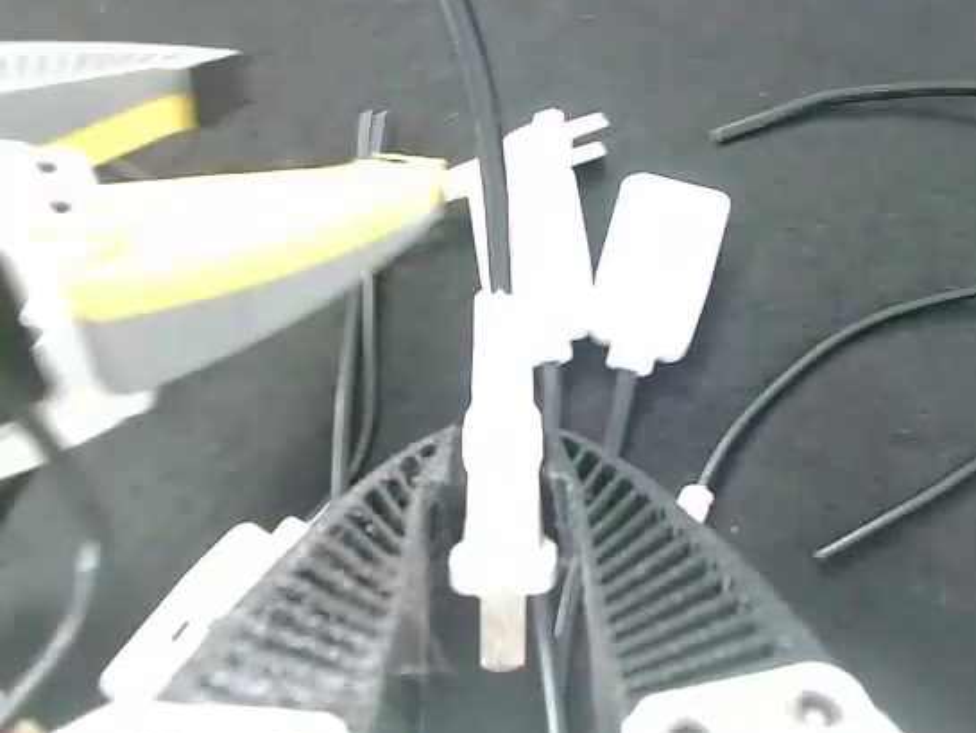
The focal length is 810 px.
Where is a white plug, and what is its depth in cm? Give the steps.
Pixel: (667, 226)
Edge pixels: (627, 370), (680, 182)
Span in pixels = √((680 − 627)² + (370 − 182)²) = 195 px
Actual span ≈ 5.6 cm
Depth = focal length × actual span / span in pixels = 810 × 5.6 / 195 = 23.3 cm
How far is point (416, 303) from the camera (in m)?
0.243
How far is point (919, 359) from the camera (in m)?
0.233
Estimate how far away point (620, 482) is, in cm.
11.7
